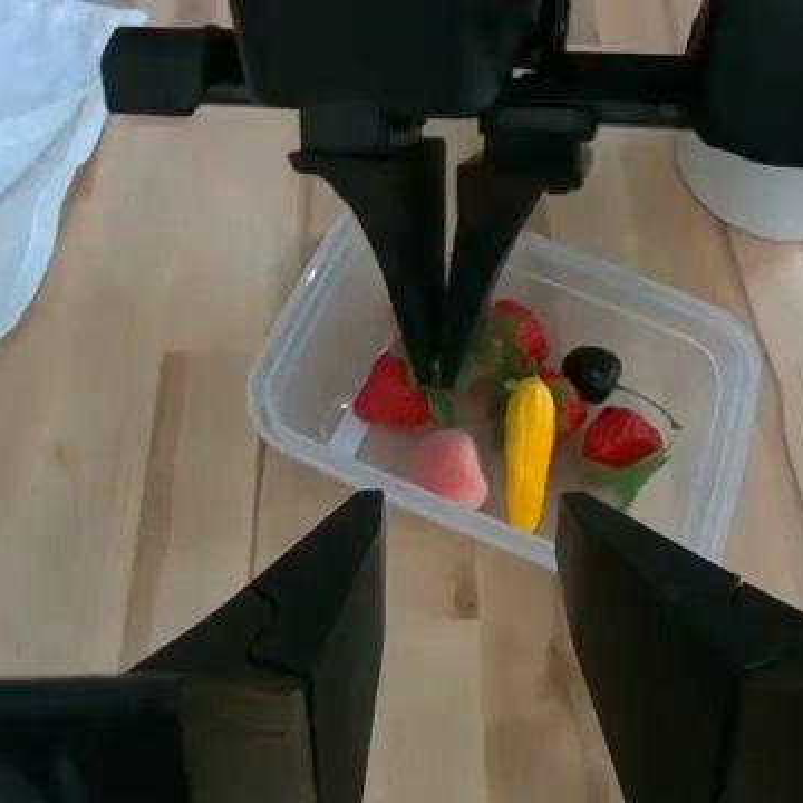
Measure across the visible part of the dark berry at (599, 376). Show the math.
Real size ≈ 2.3 cm
Endpoints: (577, 348), (612, 392)
Size in the image = √((612 - 577)² + (392 - 348)²) = 56 px
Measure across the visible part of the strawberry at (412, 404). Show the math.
Real size ≈ 3.8 cm
Endpoints: (364, 380), (446, 421)
Size in the image = √((446 - 364)² + (421 - 380)²) = 92 px
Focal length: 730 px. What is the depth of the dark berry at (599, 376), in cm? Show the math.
Distance from the camera = focal length · real size / size in the image = 730 · 2.3 / 56 = 30.0 cm
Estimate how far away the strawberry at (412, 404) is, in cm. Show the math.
Distance from the camera = focal length · real size / size in the image = 730 · 3.8 / 92 = 30.2 cm
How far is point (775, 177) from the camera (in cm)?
35.1
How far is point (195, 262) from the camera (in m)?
0.333
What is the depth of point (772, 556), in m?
0.301
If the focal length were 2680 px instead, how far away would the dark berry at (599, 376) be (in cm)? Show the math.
Distance from the camera = focal length · real size / size in the image = 2680 · 2.3 / 56 = 110.1 cm
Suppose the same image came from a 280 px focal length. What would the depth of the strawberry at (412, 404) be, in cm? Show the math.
Distance from the camera = focal length · real size / size in the image = 280 · 3.8 / 92 = 11.6 cm
